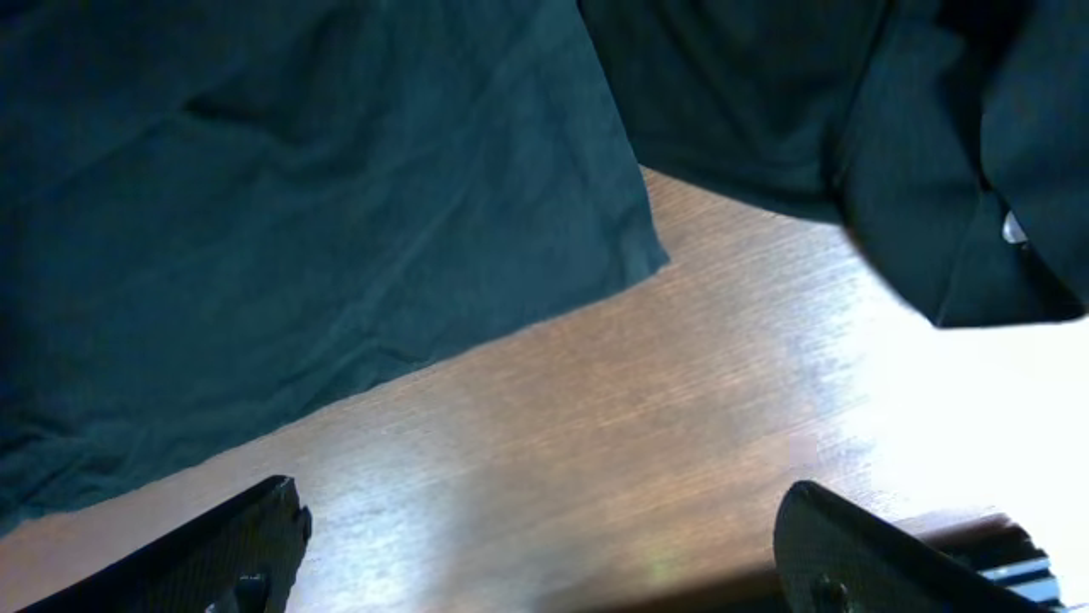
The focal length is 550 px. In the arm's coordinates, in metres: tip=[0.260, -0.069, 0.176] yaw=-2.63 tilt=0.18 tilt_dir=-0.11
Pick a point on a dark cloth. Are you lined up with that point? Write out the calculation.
Dark cloth: at (324, 189)
Where the gripper would land: (596, 257)
Offset right in the picture ~ -0.137 m
Offset up in the picture ~ 0.029 m
Picture right, in the arm's axes = (cos(yaw), sin(yaw)) = (cos(-2.63), sin(-2.63)) = (-0.872, -0.490)
Picture up, in the arm's axes = (-sin(yaw), cos(yaw)) = (0.490, -0.872)
Move = offset right * picture right + offset up * picture up = -0.137 * (-0.872, -0.490) + 0.029 * (0.490, -0.872) = (0.134, 0.042) m
Target = tip + move = (0.260, -0.069) + (0.134, 0.042) = (0.394, -0.027) m
Distance to move = sqrt(0.134**2 + 0.042**2) = 0.140 m
Lined up (within 0.02 m)? 0.140 >= 0.02, so no
